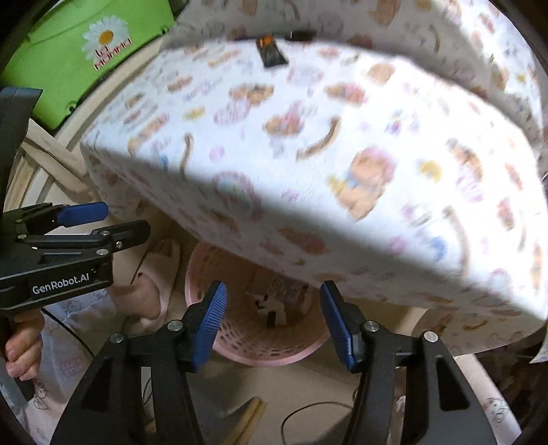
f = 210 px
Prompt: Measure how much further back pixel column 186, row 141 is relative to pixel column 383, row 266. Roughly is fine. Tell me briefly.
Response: By about 0.03 metres.

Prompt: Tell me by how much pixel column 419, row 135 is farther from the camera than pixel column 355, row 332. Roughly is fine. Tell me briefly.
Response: Roughly 0.03 metres farther from the camera.

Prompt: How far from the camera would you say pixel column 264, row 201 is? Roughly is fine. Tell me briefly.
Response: 0.10 metres, roughly.

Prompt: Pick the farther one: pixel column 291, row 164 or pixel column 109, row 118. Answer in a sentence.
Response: Pixel column 109, row 118 is the farther one.

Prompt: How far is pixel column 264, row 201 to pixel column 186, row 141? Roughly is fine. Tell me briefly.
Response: approx 0.08 metres

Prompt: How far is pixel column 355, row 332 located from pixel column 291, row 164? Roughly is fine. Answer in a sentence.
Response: That's roughly 0.08 metres.

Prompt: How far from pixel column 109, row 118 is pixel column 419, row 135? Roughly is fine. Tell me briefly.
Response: Estimated: 0.32 metres.

